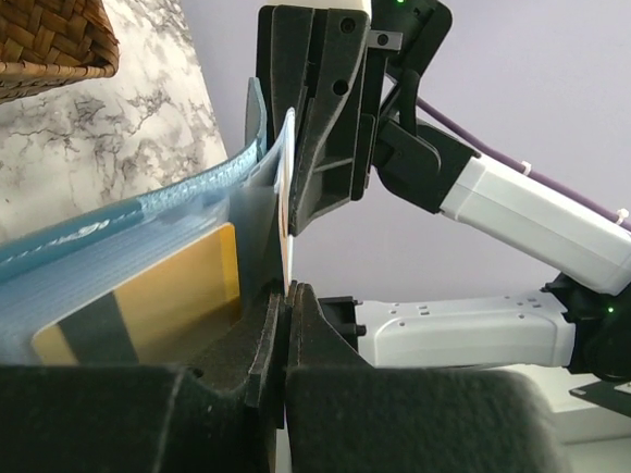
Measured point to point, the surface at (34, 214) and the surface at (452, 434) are 265 mm apart.
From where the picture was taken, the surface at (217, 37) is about 600 mm away.
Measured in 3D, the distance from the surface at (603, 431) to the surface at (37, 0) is 3496 mm.
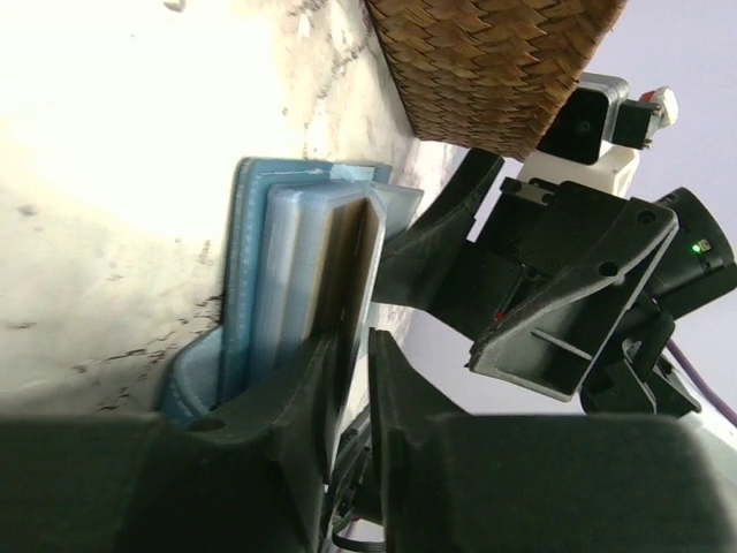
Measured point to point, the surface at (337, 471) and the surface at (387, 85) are 301 mm apart.
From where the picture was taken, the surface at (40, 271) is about 62 mm away.
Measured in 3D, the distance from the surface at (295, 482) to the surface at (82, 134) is 64 mm.
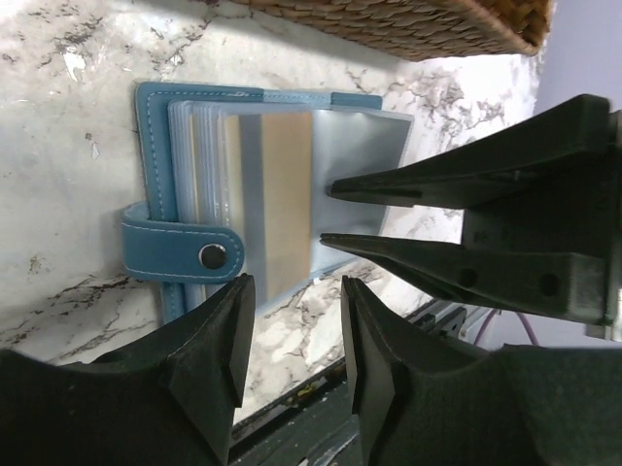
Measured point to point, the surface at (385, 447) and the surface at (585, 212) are 112 mm apart.
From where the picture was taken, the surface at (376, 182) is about 189 mm away.
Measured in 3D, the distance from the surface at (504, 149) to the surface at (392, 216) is 150 mm.
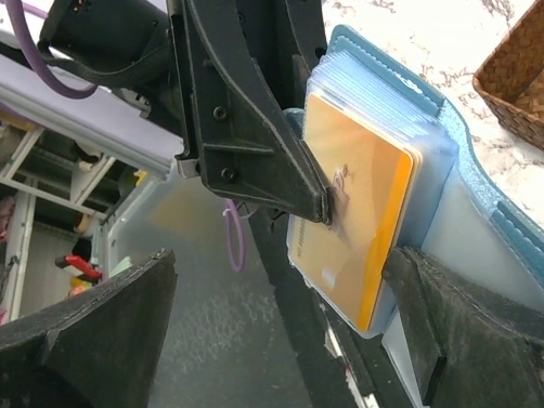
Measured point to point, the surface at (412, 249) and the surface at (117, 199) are 3064 mm apart.
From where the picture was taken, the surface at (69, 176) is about 2861 mm away.
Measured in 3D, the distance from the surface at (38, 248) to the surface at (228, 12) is 3017 mm.
